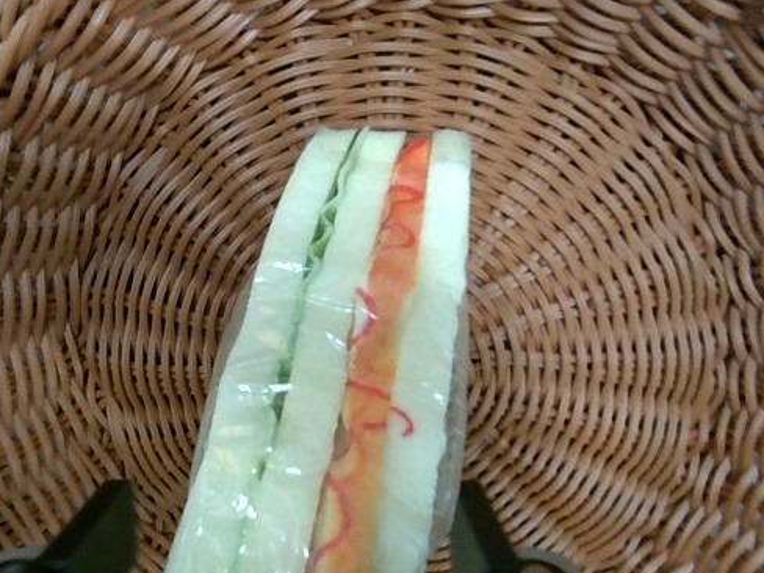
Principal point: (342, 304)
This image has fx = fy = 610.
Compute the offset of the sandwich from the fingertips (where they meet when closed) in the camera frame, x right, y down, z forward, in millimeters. (15, -37, -34)
